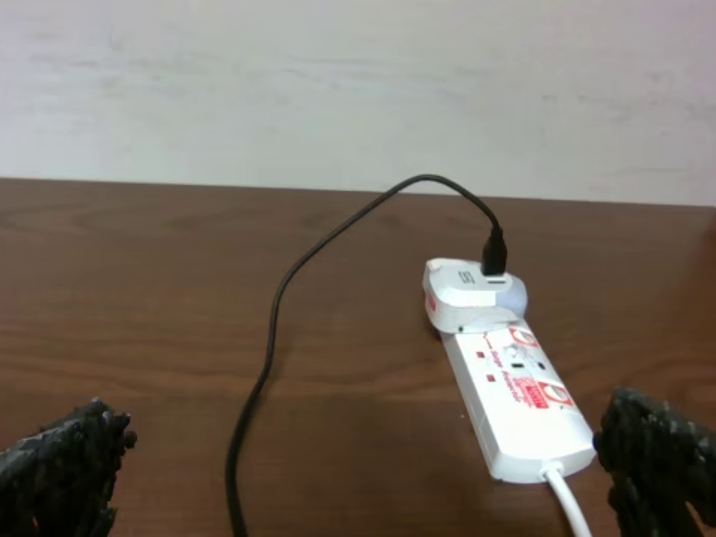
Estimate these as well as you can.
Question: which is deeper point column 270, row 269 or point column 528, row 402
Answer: point column 270, row 269

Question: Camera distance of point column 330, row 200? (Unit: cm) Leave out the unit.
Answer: 58.7

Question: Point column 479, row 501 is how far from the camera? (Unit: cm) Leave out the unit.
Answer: 26.4

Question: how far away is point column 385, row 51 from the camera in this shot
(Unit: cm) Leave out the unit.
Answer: 53.6

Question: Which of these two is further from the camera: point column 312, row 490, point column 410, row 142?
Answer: point column 410, row 142

